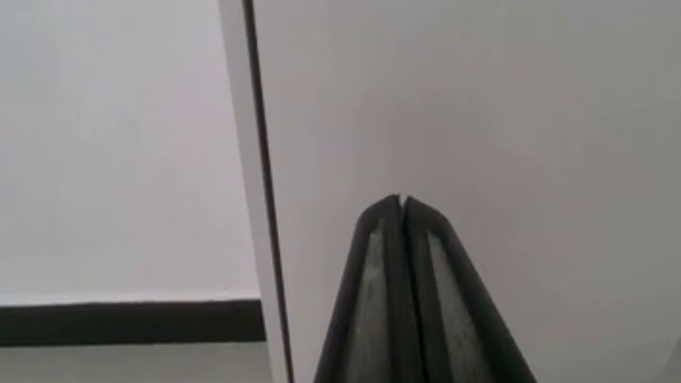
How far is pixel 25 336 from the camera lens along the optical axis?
2.341 feet

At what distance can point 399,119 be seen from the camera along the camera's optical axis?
25.2 centimetres

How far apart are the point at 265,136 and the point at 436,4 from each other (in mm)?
82

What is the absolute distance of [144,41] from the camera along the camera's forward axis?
51.6 centimetres

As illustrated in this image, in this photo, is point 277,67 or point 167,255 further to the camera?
point 167,255

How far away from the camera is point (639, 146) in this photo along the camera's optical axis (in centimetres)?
26.7

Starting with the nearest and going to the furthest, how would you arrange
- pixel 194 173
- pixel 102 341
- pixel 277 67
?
pixel 277 67 → pixel 194 173 → pixel 102 341

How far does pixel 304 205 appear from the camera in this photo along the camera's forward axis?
27.5cm

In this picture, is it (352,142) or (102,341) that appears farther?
(102,341)

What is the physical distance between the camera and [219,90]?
1.771 feet

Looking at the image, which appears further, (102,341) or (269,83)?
(102,341)

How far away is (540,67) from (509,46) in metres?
0.016

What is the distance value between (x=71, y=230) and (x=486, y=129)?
50.6cm

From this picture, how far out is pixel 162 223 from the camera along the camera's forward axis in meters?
0.630

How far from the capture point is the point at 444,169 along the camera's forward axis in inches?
10.52

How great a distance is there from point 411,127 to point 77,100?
39.1 centimetres

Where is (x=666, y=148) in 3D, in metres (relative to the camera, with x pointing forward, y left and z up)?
(0.268, -0.140, 0.018)

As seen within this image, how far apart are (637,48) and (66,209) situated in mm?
542

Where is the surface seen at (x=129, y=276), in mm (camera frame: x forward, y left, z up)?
(673, 228, -93)

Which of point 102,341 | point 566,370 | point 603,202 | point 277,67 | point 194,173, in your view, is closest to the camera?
point 277,67

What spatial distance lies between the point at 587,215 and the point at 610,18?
9.5cm

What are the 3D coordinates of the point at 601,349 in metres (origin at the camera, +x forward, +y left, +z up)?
(0.353, -0.151, -0.092)

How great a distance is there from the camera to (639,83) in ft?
0.813
